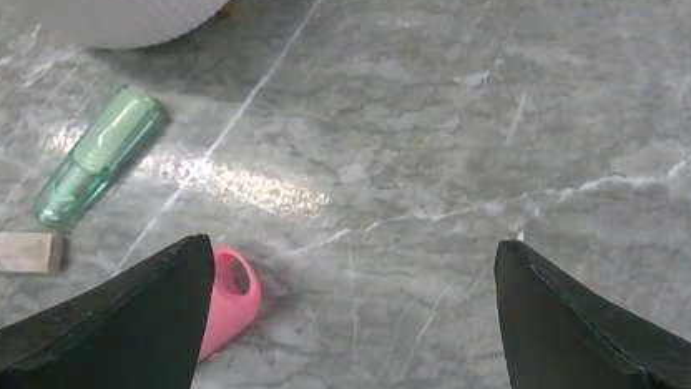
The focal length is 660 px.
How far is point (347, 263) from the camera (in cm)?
32.2
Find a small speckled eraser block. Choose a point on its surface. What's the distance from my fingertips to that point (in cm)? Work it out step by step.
Where the fingertips would meet: pixel (349, 254), depth ~ 14.9 cm
Small speckled eraser block: pixel (0, 251), depth ~ 33.1 cm
Forward = object depth - fingertip depth = 33.1 - 14.9 = 18.2 cm
Right of the fingertips ~ -18.4 cm
Down from the fingertips ~ 2.2 cm
Straight-line distance = sqrt(forward**2 + right**2 + down**2) = sqrt(18.2**2 + (-18.4)**2 + 2.2**2) = 26.0 cm
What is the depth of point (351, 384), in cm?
31.0
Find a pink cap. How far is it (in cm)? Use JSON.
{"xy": [236, 301], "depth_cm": 29.1}
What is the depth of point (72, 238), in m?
0.340
